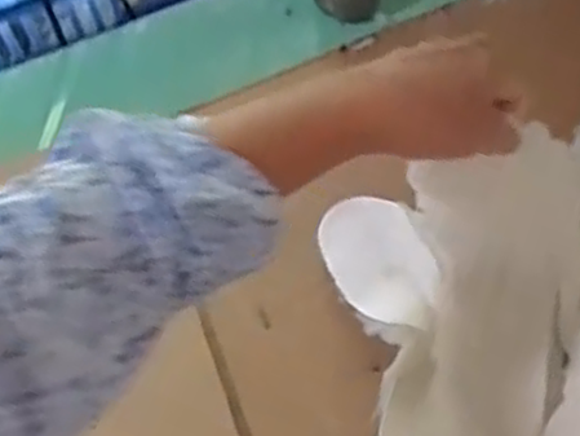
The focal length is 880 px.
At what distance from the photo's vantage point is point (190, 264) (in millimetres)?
356

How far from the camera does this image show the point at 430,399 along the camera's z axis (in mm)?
533

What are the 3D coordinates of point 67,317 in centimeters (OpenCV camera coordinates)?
(-8.0, 3.7, 33.6)

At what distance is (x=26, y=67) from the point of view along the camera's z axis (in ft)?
2.650

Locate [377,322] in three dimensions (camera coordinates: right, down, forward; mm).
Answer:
(60, 71, 589)

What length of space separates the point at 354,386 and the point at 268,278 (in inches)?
3.99

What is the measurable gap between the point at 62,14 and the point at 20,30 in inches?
1.50

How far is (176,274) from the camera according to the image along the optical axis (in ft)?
1.169

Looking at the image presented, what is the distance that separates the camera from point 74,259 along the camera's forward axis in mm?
330

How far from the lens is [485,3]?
0.755m

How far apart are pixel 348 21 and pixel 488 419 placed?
0.408 meters

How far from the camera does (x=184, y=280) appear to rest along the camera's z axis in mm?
360

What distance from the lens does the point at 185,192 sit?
0.341 m

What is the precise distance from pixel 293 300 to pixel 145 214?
28.7cm

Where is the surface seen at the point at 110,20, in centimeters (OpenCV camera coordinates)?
(-15.5, -17.4, 82.8)

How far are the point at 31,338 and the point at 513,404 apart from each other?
298 mm

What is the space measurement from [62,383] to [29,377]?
1.7 cm

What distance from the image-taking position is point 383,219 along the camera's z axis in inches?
24.40
